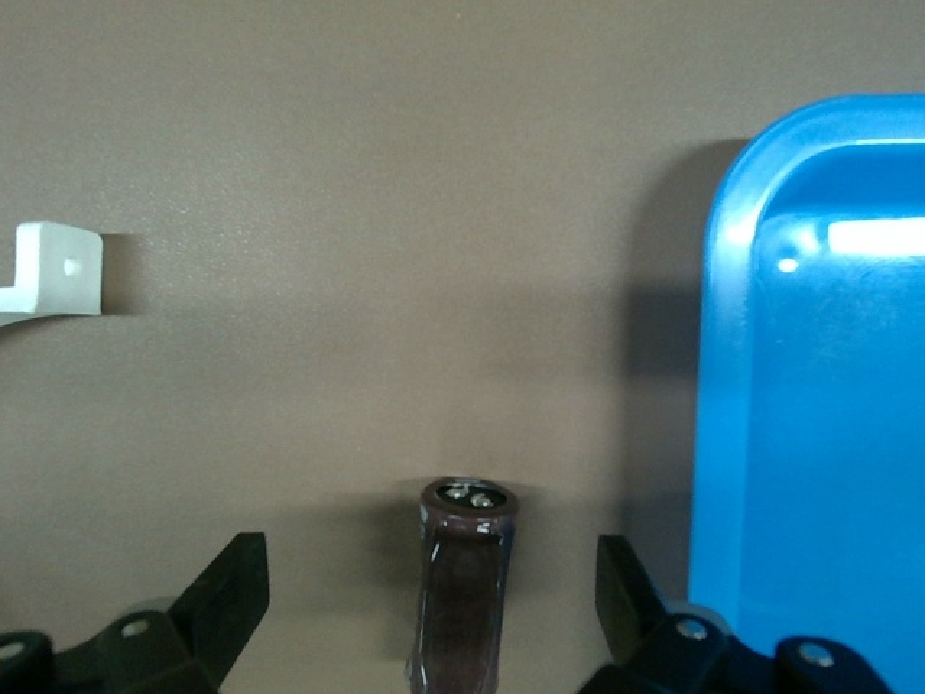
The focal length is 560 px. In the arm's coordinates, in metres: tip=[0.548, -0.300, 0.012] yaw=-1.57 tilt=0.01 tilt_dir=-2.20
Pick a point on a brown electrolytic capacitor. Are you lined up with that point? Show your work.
Brown electrolytic capacitor: at (467, 513)
Spot straight below the gripper: (431, 565)
Offset right in the picture ≈ 0.011 m
Offset up in the picture ≈ 0.016 m
Picture right, in the arm's axes = (cos(yaw), sin(yaw)) = (cos(-1.57), sin(-1.57)) = (0.001, -1.000)
Picture up, in the arm's axes = (-sin(yaw), cos(yaw)) = (1.000, 0.001)
Move = offset right × picture right + offset up × picture up = 0.011 × (0.001, -1.000) + 0.016 × (1.000, 0.001) = (0.016, -0.011) m
Target = tip + move = (0.548, -0.300) + (0.016, -0.011) = (0.564, -0.311) m
Distance to move = √(0.016² + (-0.011)²) = 0.019 m
Lined up (within 0.02 m)? 0.019 < 0.02, so yes
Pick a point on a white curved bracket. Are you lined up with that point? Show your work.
White curved bracket: at (59, 256)
Spot straight below the gripper: (431, 565)
Offset right in the picture ≈ -0.104 m
Offset up in the picture ≈ 0.091 m
Picture right, in the arm's axes = (cos(yaw), sin(yaw)) = (cos(-1.57), sin(-1.57)) = (0.001, -1.000)
Picture up, in the arm's axes = (-sin(yaw), cos(yaw)) = (1.000, 0.001)
Move = offset right × picture right + offset up × picture up = -0.104 × (0.001, -1.000) + 0.091 × (1.000, 0.001) = (0.091, 0.104) m
Target = tip + move = (0.548, -0.300) + (0.091, 0.104) = (0.639, -0.196) m
Distance to move = √(0.091² + 0.104²) = 0.138 m
Lined up (within 0.02 m)? 0.138 ≥ 0.02, so no
